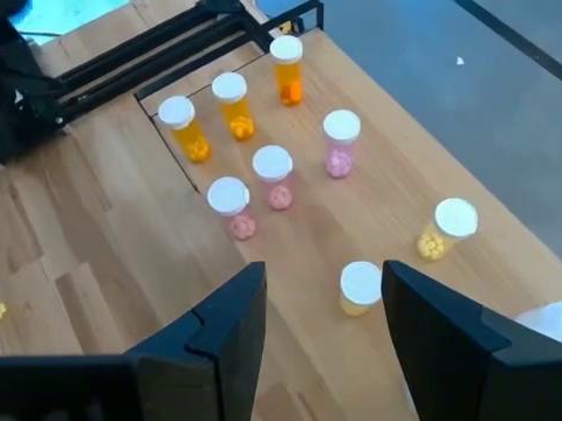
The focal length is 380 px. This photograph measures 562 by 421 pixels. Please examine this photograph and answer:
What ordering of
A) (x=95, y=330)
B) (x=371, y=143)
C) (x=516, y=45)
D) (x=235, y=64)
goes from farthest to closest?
(x=516, y=45) → (x=95, y=330) → (x=235, y=64) → (x=371, y=143)

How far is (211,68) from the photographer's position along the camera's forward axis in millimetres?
394

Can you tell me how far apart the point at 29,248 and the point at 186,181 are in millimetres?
214

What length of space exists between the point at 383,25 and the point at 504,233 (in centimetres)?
175.6

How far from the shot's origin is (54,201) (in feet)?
1.694

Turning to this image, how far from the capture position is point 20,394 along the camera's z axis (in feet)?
0.121

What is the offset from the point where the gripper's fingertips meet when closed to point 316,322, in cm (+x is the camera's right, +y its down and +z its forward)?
(1.2, 6.3, 16.9)

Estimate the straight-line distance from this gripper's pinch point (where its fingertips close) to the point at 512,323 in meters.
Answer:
0.050

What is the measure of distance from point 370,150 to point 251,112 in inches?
4.65

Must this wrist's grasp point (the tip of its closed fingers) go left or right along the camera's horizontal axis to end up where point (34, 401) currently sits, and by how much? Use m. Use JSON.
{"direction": "left", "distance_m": 0.038}

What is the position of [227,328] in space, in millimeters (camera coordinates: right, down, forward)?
(-9, 21, 67)

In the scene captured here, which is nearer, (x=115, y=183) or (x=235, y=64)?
(x=235, y=64)

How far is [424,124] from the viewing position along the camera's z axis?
1519mm

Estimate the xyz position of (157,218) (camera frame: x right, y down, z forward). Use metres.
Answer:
(-0.158, 0.010, 0.492)

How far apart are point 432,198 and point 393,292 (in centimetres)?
23.7

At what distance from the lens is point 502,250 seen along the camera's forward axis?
0.285m

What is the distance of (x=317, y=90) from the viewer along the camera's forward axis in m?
0.365

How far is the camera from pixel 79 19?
2.178 ft

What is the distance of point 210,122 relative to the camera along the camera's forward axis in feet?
1.189

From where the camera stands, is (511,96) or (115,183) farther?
(511,96)

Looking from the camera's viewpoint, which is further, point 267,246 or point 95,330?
point 95,330

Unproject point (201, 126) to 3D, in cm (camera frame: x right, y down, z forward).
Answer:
(-7.4, -7.9, 36.1)

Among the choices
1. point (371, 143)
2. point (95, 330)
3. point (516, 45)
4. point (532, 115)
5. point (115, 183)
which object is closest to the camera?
point (371, 143)

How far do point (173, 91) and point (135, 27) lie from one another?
35.0 centimetres

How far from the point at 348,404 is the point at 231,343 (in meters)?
0.221

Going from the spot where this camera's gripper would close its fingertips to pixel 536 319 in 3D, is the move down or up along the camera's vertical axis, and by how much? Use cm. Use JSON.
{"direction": "down", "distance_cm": 5.2}

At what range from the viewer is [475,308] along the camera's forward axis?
2.89 inches
